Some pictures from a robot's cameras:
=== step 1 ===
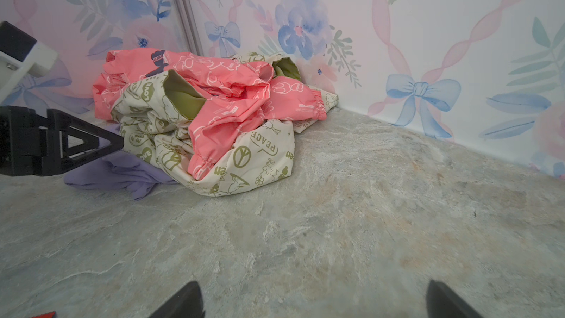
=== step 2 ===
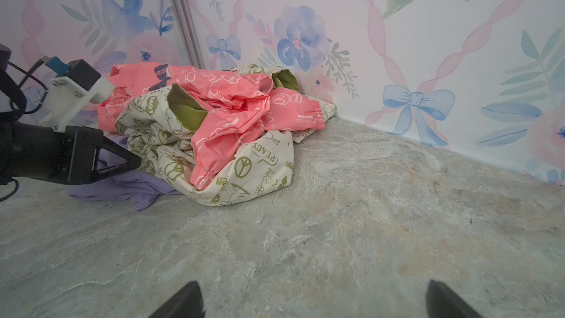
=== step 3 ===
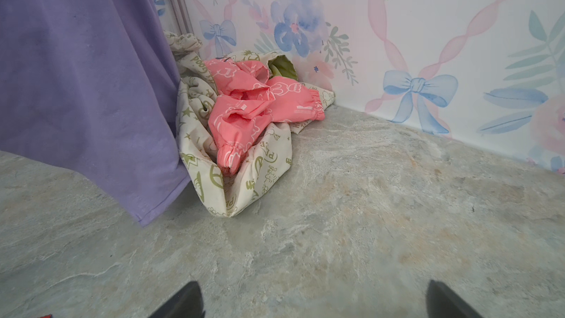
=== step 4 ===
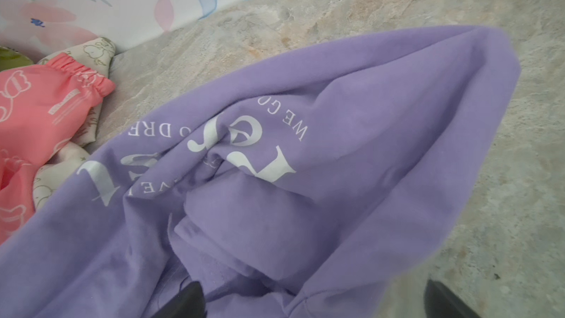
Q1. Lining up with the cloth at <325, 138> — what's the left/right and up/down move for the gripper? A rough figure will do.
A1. Right by 1 centimeter and up by 3 centimeters

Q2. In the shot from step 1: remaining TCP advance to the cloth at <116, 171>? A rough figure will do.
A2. 26 centimeters

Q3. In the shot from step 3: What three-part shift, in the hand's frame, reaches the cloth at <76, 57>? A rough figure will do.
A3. Left by 21 centimeters, up by 7 centimeters and forward by 17 centimeters

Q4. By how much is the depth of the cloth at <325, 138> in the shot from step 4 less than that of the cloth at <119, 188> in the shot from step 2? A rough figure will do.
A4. 23 centimeters

